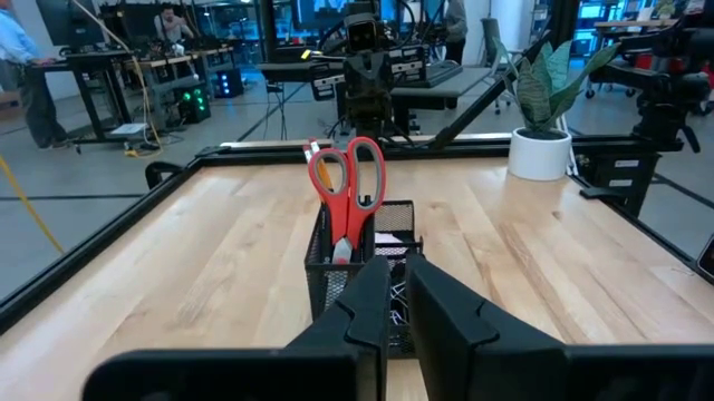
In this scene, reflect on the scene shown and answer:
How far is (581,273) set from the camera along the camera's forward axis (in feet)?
1.321

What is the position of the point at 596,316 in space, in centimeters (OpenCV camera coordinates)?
(22.7, 10.8, 34.4)

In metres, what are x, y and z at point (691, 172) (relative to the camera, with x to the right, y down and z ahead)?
(2.418, -0.236, 2.611)

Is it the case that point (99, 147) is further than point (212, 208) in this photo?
Yes

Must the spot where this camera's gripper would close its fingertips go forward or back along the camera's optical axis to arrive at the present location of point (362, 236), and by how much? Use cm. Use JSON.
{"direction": "forward", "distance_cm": 22.5}

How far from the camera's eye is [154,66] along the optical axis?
3.957 metres

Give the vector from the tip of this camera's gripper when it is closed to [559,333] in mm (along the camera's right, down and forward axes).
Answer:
(172, 99, 218)

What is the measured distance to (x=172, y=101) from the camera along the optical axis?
4196 millimetres

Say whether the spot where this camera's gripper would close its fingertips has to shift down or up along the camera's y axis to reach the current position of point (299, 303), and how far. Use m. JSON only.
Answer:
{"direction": "down", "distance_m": 0.086}

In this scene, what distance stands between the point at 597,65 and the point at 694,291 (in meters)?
0.348

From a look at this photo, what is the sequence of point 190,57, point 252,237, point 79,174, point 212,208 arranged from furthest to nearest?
1. point 190,57
2. point 79,174
3. point 212,208
4. point 252,237

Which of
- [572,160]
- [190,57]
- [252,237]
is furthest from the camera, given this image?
[190,57]

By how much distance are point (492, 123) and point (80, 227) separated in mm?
3583

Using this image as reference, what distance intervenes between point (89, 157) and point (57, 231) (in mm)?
1652

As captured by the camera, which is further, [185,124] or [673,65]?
[185,124]

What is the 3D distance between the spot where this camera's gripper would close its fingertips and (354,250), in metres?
0.219

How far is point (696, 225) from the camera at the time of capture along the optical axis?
1971 millimetres

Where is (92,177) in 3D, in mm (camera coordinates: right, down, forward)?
(-2305, -230, 3077)

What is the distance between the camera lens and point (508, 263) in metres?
0.426

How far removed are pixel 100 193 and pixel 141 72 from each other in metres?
1.652

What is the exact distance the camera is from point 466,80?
4.113 ft

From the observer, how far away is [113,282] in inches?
16.77

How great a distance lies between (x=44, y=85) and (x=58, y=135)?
0.511m

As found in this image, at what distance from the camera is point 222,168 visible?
2.500 ft

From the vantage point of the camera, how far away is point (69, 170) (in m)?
3.275

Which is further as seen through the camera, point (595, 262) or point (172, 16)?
point (172, 16)

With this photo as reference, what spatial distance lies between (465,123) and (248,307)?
0.554 metres
